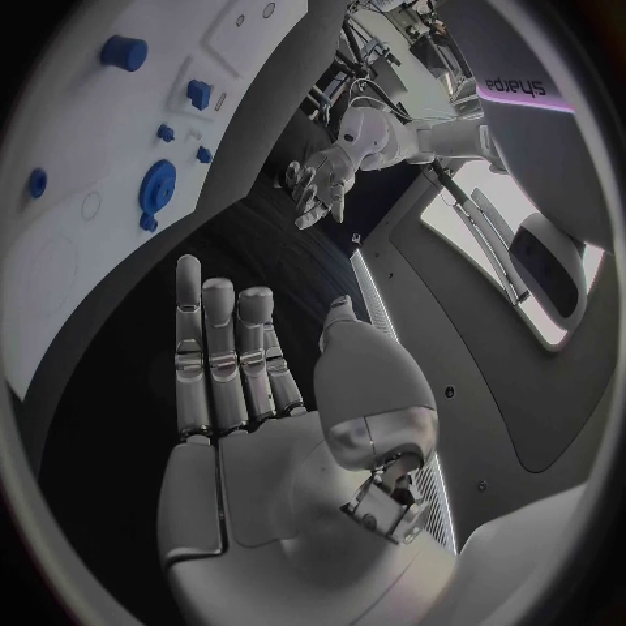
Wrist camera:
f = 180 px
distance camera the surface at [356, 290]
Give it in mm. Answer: Approximately 2461 mm.
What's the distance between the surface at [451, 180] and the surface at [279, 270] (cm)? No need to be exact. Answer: 109 cm or so.
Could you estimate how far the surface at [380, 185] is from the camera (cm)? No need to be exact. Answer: It's roughly 257 cm from the lens.
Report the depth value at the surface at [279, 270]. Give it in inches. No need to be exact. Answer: Maybe 48 in.
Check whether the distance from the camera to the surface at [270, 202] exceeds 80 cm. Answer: yes
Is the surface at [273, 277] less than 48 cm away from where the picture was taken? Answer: no
